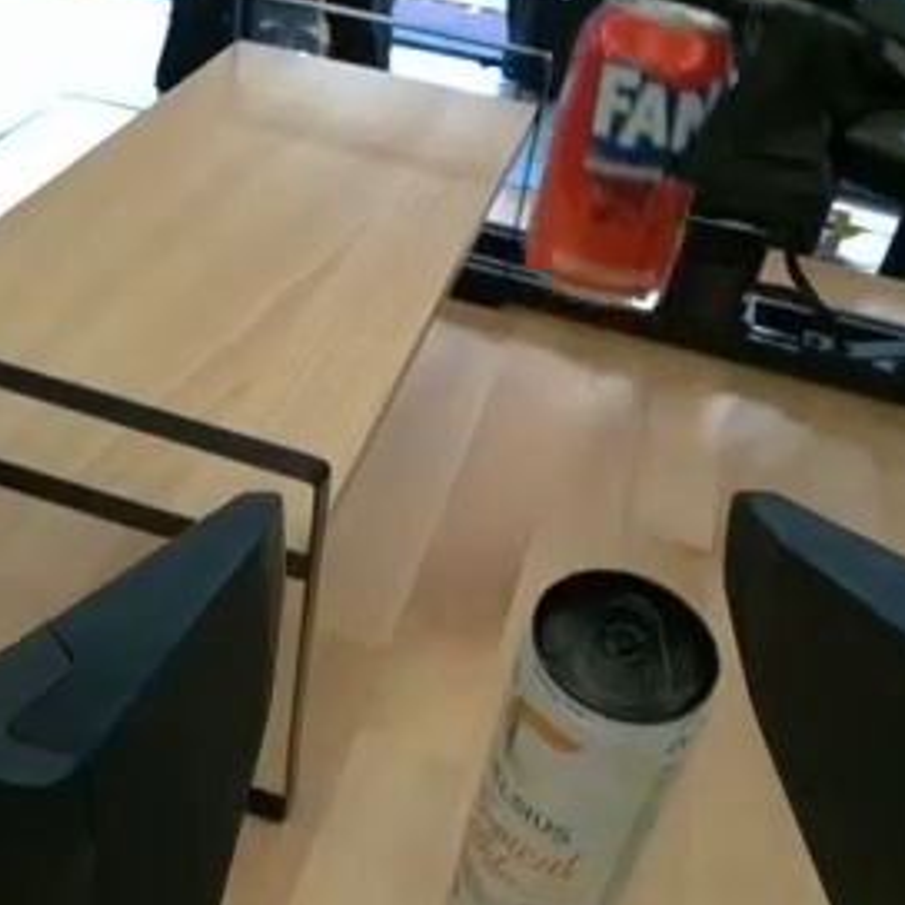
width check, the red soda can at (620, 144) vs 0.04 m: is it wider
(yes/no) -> yes
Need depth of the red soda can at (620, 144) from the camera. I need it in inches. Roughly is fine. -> approx. 17 in
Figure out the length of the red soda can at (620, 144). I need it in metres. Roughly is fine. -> approx. 0.12 m
